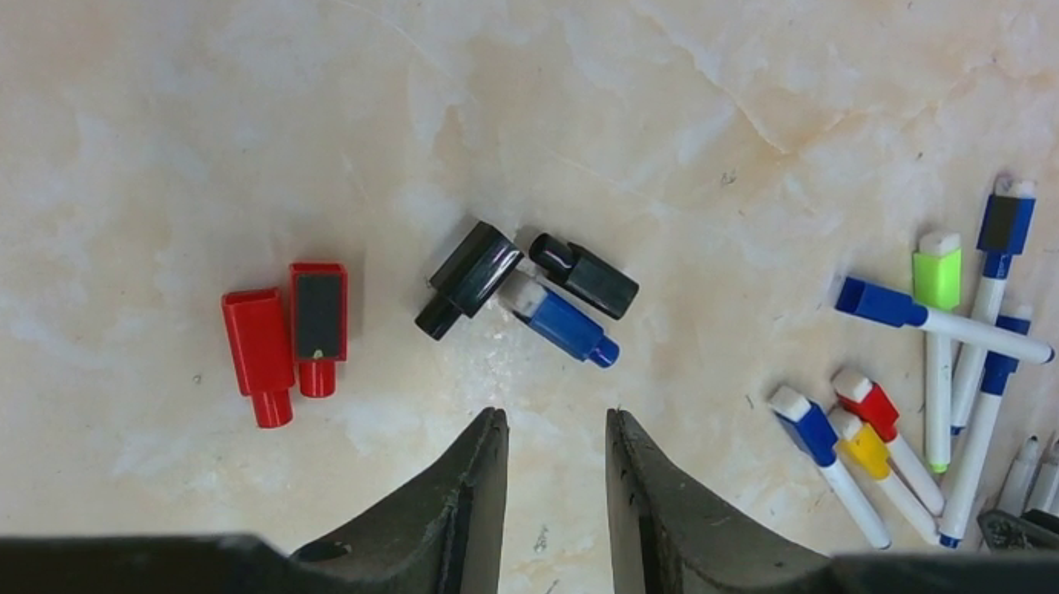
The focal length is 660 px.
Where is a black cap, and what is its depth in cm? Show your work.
Position in the image: (569, 264)
Opposite edges: (534, 243), (630, 303)
Span in the image = √((630 − 534)² + (303 − 243)²) = 113 px
Actual span ≈ 3.4 cm
Depth = focal length × actual span / span in the image = 660 × 3.4 / 113 = 19.9 cm
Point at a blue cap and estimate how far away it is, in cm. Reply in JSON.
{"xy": [871, 302], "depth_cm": 23.8}
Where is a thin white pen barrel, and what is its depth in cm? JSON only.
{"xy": [908, 463], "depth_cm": 28.1}
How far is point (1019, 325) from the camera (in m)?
0.280
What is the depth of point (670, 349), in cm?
22.3
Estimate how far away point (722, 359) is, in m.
0.234
